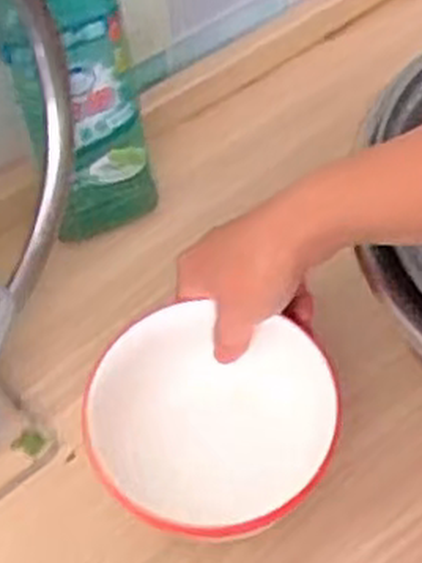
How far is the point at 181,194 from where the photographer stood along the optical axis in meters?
0.610

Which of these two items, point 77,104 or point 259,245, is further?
point 77,104

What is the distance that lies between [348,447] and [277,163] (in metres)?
0.227

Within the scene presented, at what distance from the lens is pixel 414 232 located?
387mm

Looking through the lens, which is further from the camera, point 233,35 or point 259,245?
point 233,35

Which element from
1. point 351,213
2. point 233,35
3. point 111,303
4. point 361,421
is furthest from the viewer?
point 233,35

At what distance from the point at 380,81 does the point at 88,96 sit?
0.923 feet

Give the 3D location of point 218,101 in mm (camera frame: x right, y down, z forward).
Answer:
(5, -124, 648)

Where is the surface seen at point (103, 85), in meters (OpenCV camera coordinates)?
(-0.060, -0.108, 0.521)

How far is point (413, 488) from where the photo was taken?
49.3cm

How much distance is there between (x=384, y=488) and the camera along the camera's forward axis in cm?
49.1

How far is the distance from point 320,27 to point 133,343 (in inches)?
12.67

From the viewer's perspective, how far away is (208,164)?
2.059 feet

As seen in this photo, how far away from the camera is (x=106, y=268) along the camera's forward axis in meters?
0.589

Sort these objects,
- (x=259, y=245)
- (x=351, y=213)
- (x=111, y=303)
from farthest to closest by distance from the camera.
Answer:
(x=111, y=303) → (x=259, y=245) → (x=351, y=213)

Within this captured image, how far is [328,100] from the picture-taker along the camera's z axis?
68.2cm

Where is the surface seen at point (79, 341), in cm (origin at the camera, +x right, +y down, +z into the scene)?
(-8.0, 3.6, 56.2)

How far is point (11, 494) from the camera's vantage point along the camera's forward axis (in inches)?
19.43

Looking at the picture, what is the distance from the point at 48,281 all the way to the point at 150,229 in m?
0.073

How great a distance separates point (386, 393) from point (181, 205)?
18.1 cm

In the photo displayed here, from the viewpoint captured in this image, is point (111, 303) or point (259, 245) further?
point (111, 303)

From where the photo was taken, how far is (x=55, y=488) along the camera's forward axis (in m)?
0.496

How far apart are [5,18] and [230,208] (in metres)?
0.207
